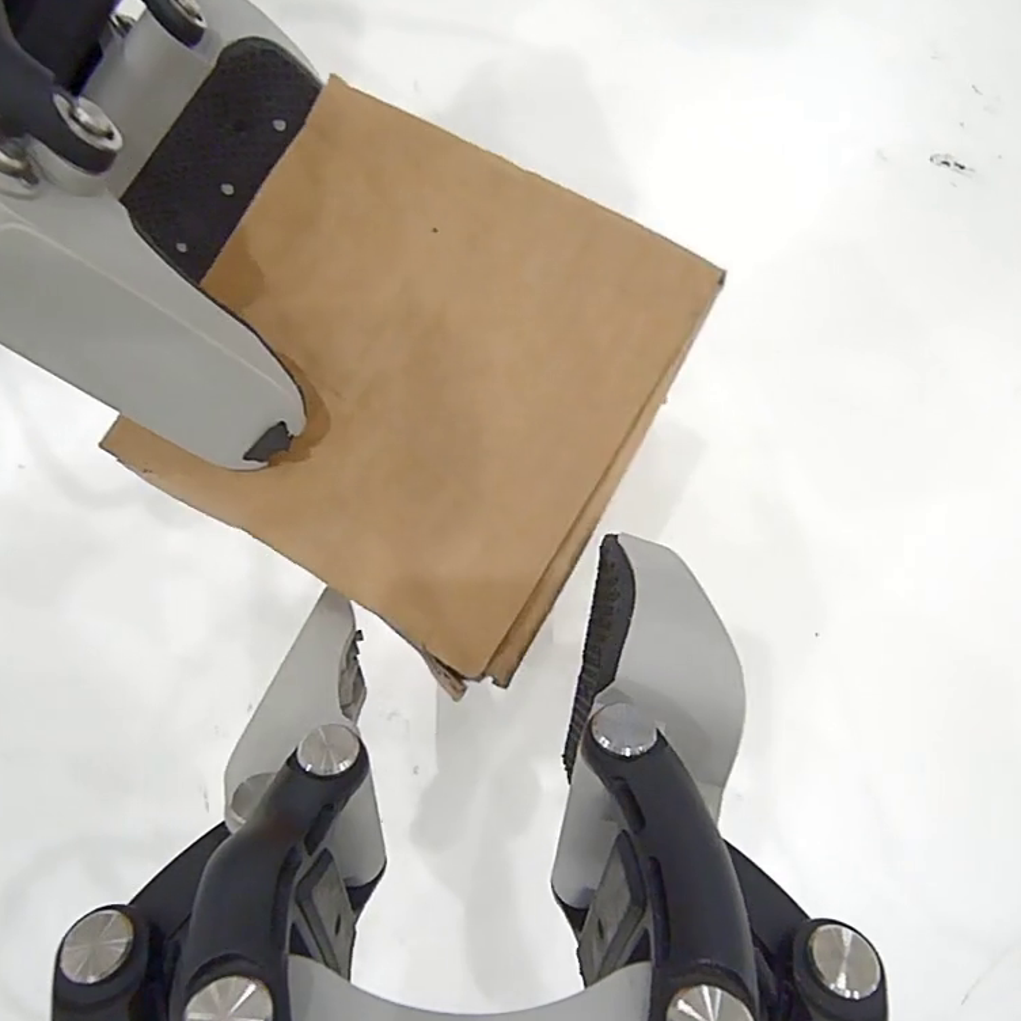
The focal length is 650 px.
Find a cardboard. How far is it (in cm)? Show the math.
Pixel: (484, 338)
Edge pixels: (213, 266), (612, 493)
Size in pixels = √((612 − 213)² + (493 − 266)²) = 459 px
Actual size ≈ 8.3 cm
Distance = focal length × actual size ÷ size in pixels = 650 × 8.3 ÷ 459 = 11.8 cm
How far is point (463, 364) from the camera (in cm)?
11.0
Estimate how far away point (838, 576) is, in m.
0.174
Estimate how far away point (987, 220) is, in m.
0.175
